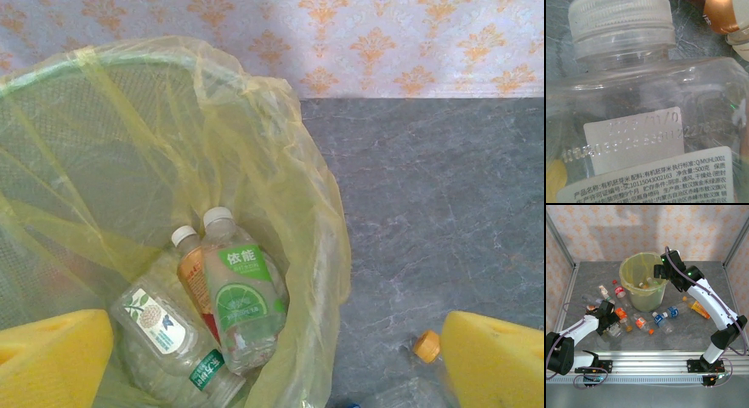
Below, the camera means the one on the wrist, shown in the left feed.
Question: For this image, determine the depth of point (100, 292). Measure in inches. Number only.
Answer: 14.2

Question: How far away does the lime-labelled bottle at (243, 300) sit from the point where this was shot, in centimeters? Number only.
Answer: 27.9

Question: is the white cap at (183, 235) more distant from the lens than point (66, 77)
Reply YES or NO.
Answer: YES

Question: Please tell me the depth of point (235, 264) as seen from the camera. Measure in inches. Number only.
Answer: 11.8

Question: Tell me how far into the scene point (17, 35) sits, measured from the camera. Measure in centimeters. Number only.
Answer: 47.5

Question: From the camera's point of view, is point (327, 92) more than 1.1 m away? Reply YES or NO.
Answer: NO

